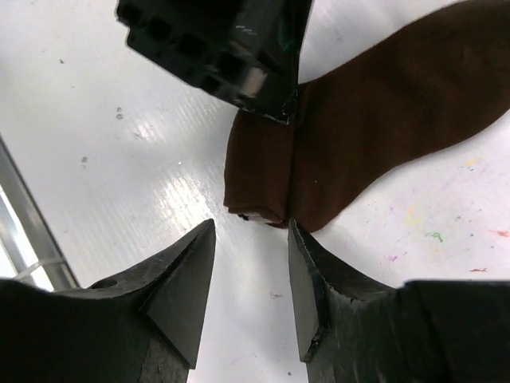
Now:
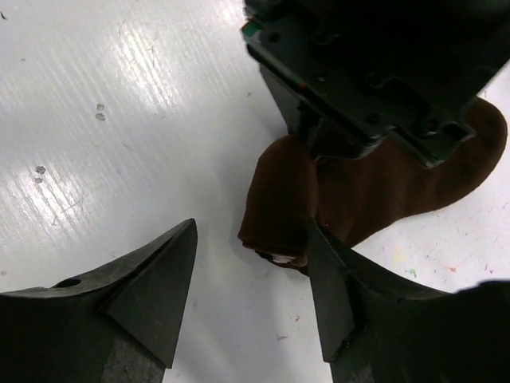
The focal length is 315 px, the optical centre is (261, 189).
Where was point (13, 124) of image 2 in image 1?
[69, 131]
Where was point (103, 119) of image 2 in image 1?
[121, 117]
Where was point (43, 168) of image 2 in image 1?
[86, 158]
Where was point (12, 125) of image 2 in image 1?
[68, 132]
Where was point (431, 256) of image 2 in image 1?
[464, 217]
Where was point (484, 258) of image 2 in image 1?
out of view
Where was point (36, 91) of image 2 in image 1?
[80, 106]
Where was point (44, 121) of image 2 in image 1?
[85, 126]
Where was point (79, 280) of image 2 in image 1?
on the gripper
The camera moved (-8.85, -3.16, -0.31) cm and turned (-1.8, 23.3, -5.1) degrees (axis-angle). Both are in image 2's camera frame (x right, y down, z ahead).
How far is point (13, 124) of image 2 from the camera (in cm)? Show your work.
Match in image 1: (69, 131)
Lens distortion: small
Without the rotation = (69, 131) rotated by (1.8, -23.3, 5.1) degrees = (-175, 58)
Parallax in x = -175 - 13 = -188 px
Pixels from centre = -175 - 261 = -436 px
Depth = (focal length × move right - pixels from centre × move ahead) / parallax = (315 × (-8.85) - (-436) × (-0.31)) / (-188) = (-2787.75 - 135.16) / (-188) = -2922.91 / (-188) = 15.5 cm
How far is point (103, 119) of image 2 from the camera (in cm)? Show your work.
Match in image 1: (121, 117)
Lens distortion: small
Without the rotation = (121, 117) rotated by (1.8, -23.3, 5.1) degrees = (-71, 56)
Parallax in x = -71 - 103 = -174 px
Pixels from centre = -71 - 261 = -332 px
Depth = (focal length × move right - pixels from centre × move ahead) / parallax = (315 × (-8.85) - (-332) × (-0.31)) / (-174) = (-2787.75 - 102.92) / (-174) = -2890.67 / (-174) = 16.6 cm
